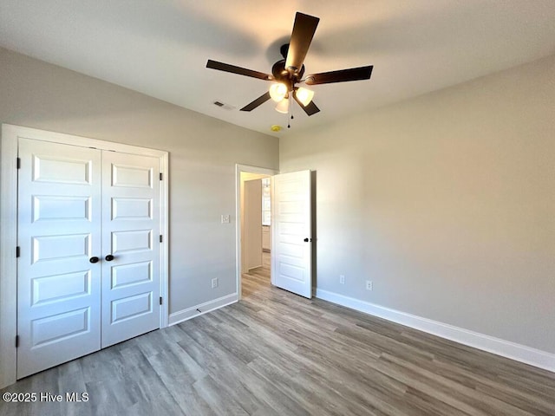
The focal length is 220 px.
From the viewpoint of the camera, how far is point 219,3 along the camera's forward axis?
1478 millimetres

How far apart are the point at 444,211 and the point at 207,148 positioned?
3139 millimetres

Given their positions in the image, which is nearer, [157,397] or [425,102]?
[157,397]

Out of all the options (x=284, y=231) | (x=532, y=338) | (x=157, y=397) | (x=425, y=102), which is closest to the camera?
(x=157, y=397)

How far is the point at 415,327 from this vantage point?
2.70 metres

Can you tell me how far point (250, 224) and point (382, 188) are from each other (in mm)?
3188

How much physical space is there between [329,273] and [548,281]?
226cm

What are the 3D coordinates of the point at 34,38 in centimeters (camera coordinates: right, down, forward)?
(-195, -136, 177)

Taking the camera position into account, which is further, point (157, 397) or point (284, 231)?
point (284, 231)

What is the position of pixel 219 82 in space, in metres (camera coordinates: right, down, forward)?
(-0.62, -1.35, 2.38)

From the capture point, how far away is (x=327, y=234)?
356cm

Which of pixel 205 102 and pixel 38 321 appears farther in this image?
pixel 205 102

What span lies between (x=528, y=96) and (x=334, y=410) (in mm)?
3234

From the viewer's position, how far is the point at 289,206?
3916mm

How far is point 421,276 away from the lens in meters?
2.68

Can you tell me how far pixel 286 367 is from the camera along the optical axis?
2051mm

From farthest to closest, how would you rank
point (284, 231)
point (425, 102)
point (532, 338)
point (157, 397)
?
1. point (284, 231)
2. point (425, 102)
3. point (532, 338)
4. point (157, 397)

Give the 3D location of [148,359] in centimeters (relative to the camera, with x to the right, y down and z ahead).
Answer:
(-127, 150, 218)

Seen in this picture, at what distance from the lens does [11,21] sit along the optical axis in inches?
63.0

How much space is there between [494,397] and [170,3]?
3755 mm

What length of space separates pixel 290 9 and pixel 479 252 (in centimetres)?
286

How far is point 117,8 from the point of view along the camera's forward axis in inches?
59.3

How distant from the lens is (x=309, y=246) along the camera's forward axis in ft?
11.7
